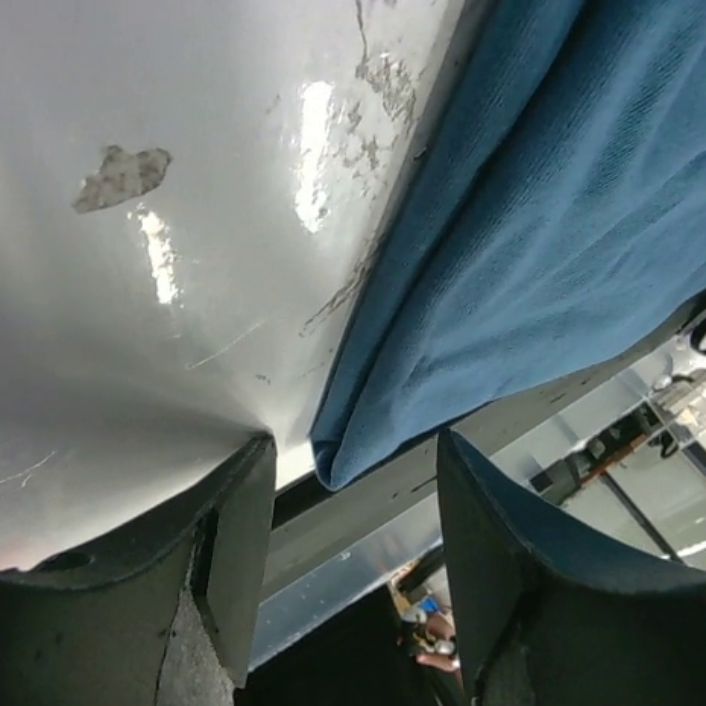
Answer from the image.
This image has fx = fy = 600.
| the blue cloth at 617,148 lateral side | right |
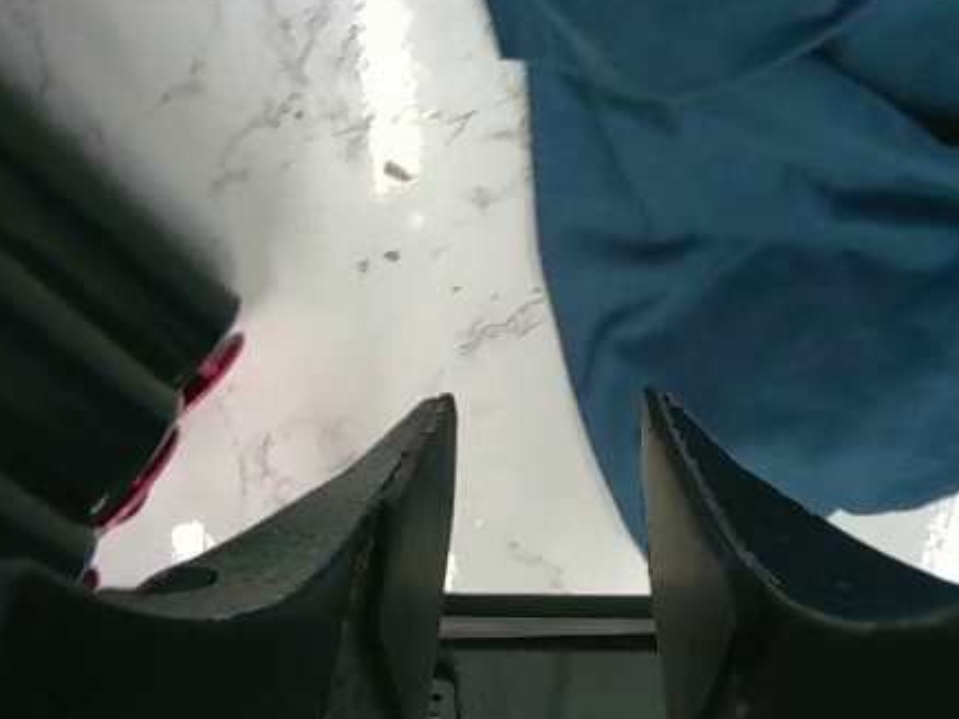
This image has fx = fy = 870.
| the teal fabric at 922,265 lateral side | right |
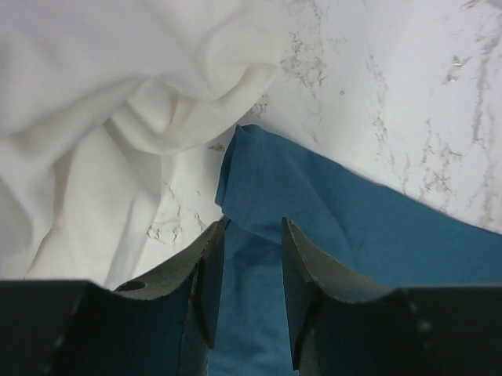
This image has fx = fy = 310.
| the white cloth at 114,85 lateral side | left |
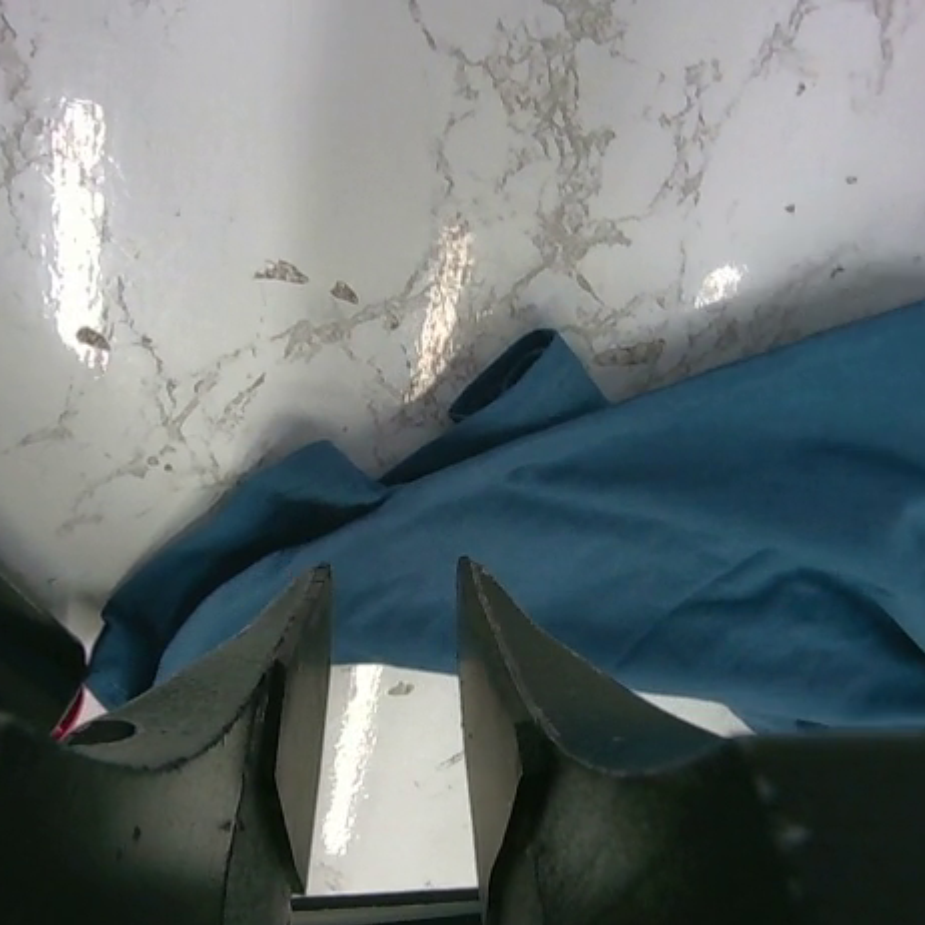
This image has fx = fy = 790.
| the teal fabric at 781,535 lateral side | right |
